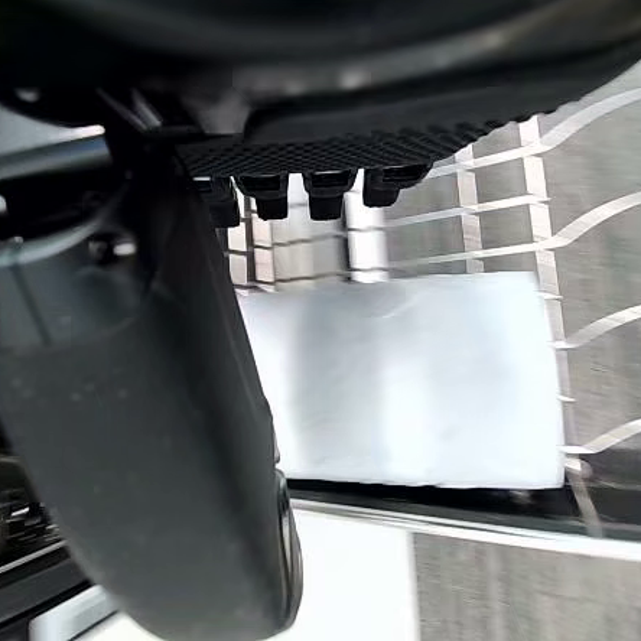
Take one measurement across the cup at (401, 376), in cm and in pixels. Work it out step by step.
Real size ≈ 7.3 cm
Edges: (394, 278), (410, 486)
Size in pixels = √((410 − 394)² + (486 − 278)²) = 209 px
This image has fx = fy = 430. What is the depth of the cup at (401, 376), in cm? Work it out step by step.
Distance = focal length × real size / size in pixels = 430 × 7.3 / 209 = 15.0 cm
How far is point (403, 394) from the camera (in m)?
0.15
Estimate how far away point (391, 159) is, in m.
0.09
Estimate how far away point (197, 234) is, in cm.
6.4
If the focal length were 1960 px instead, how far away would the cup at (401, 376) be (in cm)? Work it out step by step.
Distance = focal length × real size / size in pixels = 1960 × 7.3 / 209 = 68.5 cm
